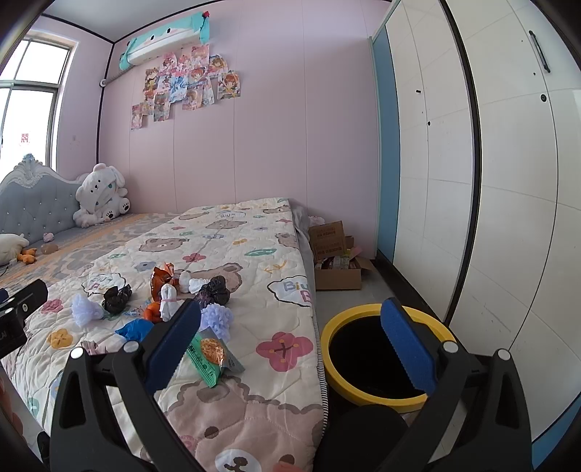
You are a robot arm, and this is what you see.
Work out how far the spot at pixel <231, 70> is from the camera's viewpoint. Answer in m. 1.52 m
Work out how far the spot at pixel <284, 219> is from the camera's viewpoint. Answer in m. 1.23 m
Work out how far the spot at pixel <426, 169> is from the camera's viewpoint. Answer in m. 0.99 m
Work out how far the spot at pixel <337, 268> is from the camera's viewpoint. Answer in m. 1.75 m
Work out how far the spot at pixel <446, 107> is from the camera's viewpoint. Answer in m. 0.71 m
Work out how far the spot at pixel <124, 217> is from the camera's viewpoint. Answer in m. 1.74 m
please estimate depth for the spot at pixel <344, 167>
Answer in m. 1.73 m
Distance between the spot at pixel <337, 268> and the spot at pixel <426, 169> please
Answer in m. 1.04 m
